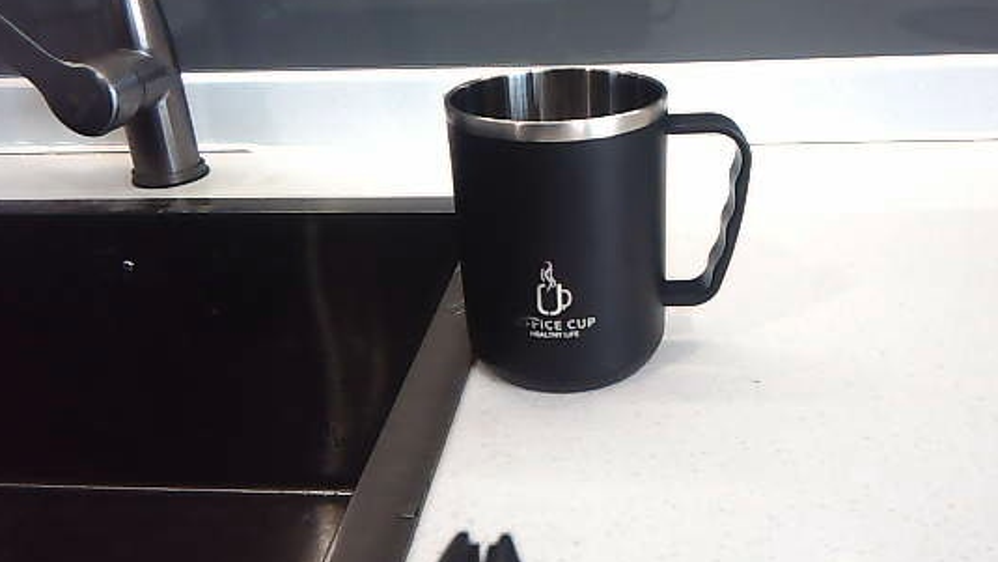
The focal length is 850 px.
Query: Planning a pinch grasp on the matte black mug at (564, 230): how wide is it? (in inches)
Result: 4.4 in, roughly.
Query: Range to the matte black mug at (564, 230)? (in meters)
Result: 0.298 m.
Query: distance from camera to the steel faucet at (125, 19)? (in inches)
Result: 21.0 in, roughly.
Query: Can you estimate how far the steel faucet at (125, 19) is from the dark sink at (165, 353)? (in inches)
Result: Close to 8.3 in.
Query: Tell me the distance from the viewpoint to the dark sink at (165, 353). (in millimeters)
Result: 544 mm, roughly.
